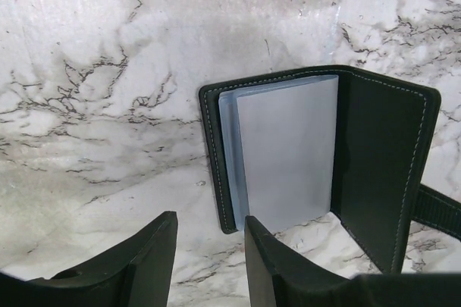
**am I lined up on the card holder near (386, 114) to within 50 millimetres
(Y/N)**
N

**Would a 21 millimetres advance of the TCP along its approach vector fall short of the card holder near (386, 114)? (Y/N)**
Y

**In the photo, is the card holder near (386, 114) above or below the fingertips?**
above

